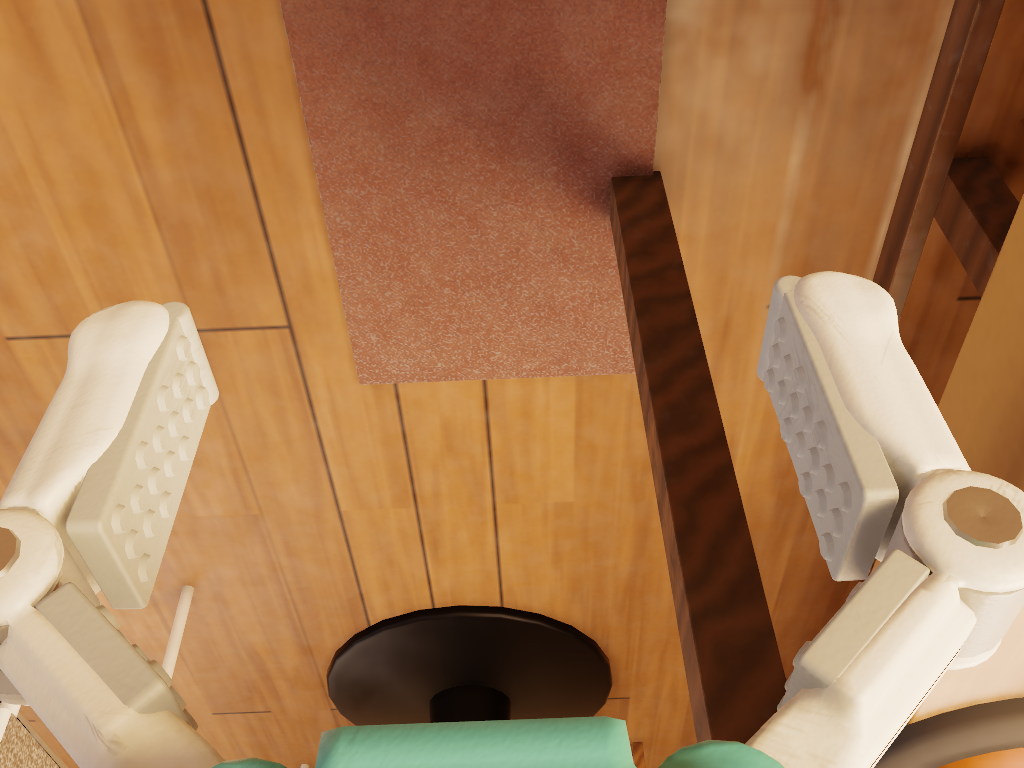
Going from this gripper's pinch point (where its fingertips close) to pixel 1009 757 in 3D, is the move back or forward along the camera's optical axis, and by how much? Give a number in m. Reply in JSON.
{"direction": "forward", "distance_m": 0.175}

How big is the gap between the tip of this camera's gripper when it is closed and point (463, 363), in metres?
1.224

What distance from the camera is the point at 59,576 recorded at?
8.9 cm

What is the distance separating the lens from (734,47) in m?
1.034

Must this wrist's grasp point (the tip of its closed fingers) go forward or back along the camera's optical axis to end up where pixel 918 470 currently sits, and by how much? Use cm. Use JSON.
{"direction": "back", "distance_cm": 2.8}

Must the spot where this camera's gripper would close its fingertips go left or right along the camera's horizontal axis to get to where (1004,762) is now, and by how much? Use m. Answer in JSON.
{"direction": "right", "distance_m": 0.156}

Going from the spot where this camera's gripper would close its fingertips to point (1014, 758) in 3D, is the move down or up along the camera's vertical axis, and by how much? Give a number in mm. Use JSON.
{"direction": "down", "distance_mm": 122}

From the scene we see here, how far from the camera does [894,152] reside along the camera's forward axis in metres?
1.130

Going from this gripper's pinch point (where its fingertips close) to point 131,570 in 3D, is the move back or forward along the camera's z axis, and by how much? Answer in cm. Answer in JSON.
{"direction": "back", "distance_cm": 2.3}

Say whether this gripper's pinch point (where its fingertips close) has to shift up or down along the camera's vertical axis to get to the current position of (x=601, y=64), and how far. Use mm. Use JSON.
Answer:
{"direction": "up", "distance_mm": 341}

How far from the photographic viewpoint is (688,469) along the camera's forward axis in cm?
80.8

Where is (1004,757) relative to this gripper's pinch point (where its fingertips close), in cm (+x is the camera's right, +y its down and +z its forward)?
(15.6, 12.3, 17.5)

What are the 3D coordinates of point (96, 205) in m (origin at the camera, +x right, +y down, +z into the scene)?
(-0.505, -0.217, 1.157)

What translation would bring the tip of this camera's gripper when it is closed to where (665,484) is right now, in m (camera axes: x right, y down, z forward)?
(0.133, 0.091, 0.682)

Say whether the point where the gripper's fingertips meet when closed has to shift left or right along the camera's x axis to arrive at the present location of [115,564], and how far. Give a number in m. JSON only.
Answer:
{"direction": "left", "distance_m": 0.036}

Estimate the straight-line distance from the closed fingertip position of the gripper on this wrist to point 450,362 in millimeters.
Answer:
1224

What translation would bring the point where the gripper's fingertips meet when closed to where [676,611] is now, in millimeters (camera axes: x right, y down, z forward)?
(137, 191, 651)
